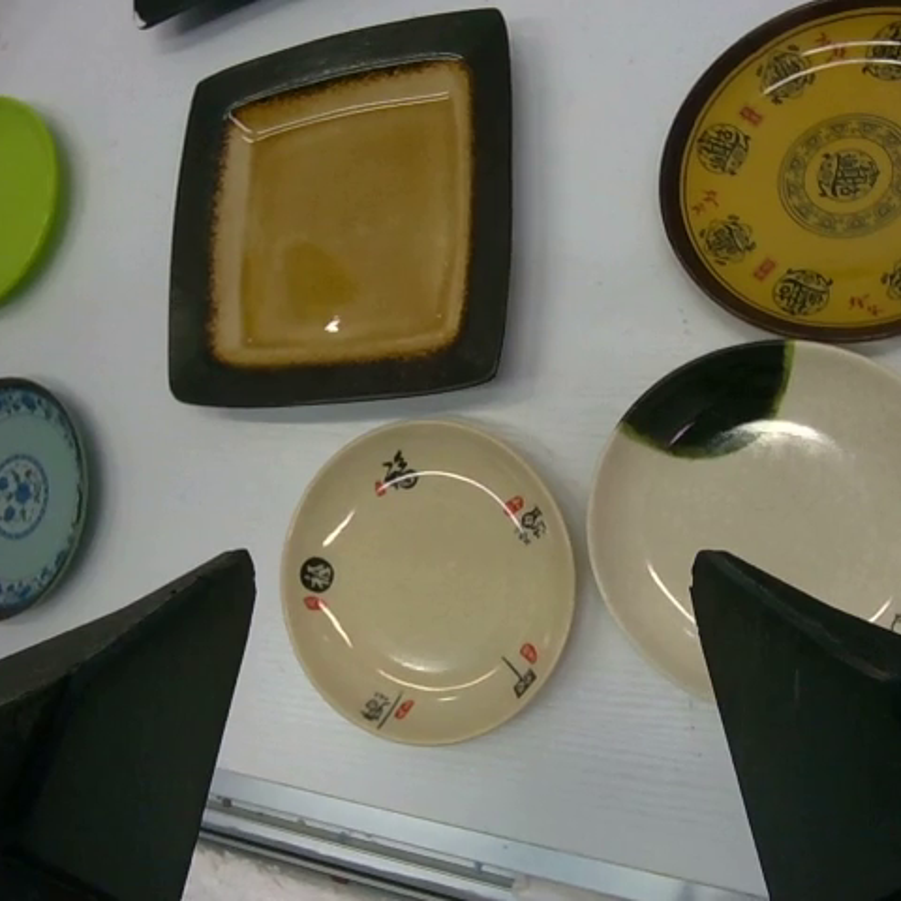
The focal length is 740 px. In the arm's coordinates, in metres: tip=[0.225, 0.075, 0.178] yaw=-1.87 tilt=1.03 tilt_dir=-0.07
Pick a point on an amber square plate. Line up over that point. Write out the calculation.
Amber square plate: at (342, 229)
Spot straight below the gripper: (628, 567)
Error right in the image ≈ -0.143 m
Error up in the image ≈ 0.179 m
Image right, in the arm's axes = (cos(yaw), sin(yaw)) = (cos(-1.87), sin(-1.87)) = (-0.295, -0.956)
Image up, in the arm's axes = (-sin(yaw), cos(yaw)) = (0.956, -0.295)
Move = error right × image right + error up × image up = -0.143 × (-0.295, -0.956) + 0.179 × (0.956, -0.295) = (0.213, 0.084) m
Goal = tip + move = (0.225, 0.075) + (0.213, 0.084) = (0.438, 0.159) m
Distance to move = √(0.213² + 0.084²) = 0.229 m
Lined up before moving (within 0.02 m)? 0.229 ≥ 0.02, so no
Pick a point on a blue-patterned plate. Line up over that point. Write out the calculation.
Blue-patterned plate: at (4, 483)
Spot straight below the gripper: (628, 567)
Error right in the image ≈ -0.389 m
Error up in the image ≈ 0.056 m
Image right, in the arm's axes = (cos(yaw), sin(yaw)) = (cos(-1.87), sin(-1.87)) = (-0.295, -0.956)
Image up, in the arm's axes = (-sin(yaw), cos(yaw)) = (0.956, -0.295)
Move = error right × image right + error up × image up = -0.389 × (-0.295, -0.956) + 0.056 × (0.956, -0.295) = (0.168, 0.355) m
Goal = tip + move = (0.225, 0.075) + (0.168, 0.355) = (0.393, 0.430) m
Distance to move = √(0.168² + 0.355²) = 0.393 m
Lined up before moving (within 0.02 m)? 0.393 ≥ 0.02, so no
